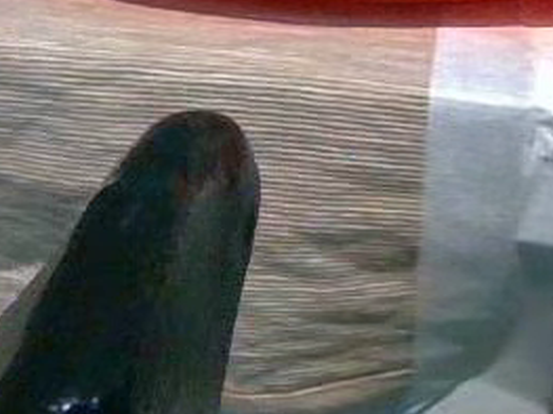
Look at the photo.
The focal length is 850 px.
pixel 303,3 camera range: 244 mm.
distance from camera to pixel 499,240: 201 mm.
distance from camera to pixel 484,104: 188 mm.
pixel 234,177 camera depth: 95 mm.
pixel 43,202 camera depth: 227 mm.
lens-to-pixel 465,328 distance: 225 mm.
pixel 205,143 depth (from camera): 91 mm.
